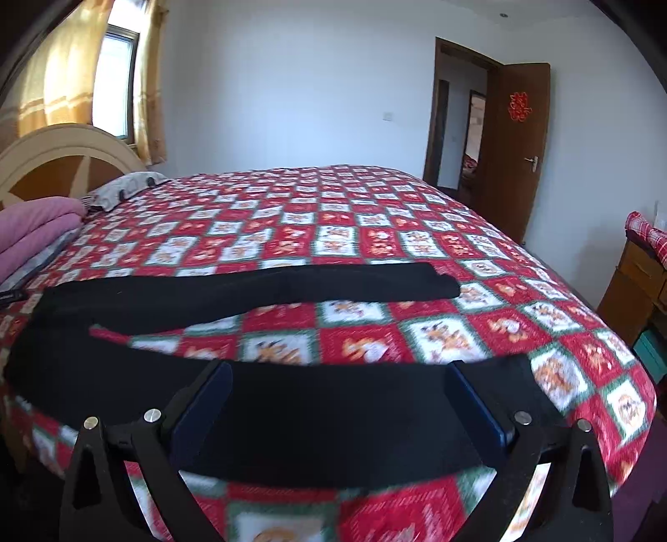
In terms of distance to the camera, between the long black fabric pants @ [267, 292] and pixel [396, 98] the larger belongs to pixel [396, 98].
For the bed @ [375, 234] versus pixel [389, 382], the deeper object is the bed @ [375, 234].
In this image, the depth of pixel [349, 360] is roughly 26 cm.
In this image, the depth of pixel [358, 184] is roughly 103 cm.
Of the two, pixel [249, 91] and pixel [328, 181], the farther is pixel [249, 91].
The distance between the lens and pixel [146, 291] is 35 cm.
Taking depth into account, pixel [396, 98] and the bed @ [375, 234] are 217 cm apart.
